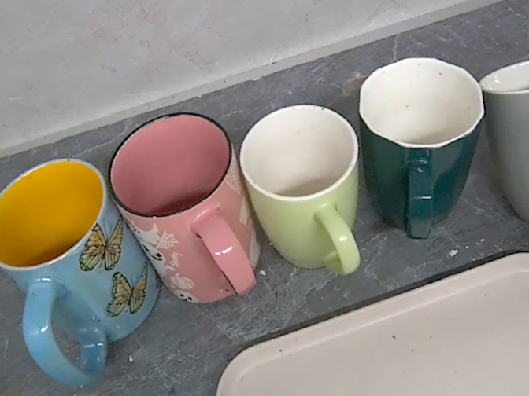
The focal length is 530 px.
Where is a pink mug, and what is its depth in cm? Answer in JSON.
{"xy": [174, 172], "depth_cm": 39.9}
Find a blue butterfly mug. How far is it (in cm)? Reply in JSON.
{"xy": [32, 234], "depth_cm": 38.4}
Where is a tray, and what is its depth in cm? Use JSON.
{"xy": [489, 362], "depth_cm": 36.3}
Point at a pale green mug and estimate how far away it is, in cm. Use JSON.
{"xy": [300, 149], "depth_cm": 40.6}
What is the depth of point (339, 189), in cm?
34.9
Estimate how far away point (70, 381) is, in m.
0.35
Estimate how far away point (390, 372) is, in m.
0.37
